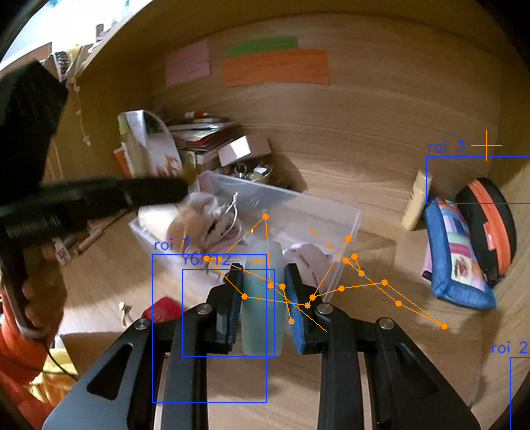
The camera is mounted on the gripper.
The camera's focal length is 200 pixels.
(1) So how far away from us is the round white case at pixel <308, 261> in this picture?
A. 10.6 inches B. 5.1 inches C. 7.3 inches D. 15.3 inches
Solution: C. 7.3 inches
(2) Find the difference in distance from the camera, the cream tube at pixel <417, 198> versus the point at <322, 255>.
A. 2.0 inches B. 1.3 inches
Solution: A. 2.0 inches
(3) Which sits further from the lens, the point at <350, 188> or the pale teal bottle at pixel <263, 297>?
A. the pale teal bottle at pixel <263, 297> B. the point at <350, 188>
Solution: B. the point at <350, 188>
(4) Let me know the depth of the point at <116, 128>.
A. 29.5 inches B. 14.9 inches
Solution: B. 14.9 inches
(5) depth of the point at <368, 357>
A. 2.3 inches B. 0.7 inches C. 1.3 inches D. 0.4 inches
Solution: A. 2.3 inches
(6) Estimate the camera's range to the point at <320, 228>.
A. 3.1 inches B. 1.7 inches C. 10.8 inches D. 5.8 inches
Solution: C. 10.8 inches
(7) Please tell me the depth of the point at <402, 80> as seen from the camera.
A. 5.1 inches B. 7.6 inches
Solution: B. 7.6 inches
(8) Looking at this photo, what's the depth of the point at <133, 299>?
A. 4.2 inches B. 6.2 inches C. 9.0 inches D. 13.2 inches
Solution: C. 9.0 inches
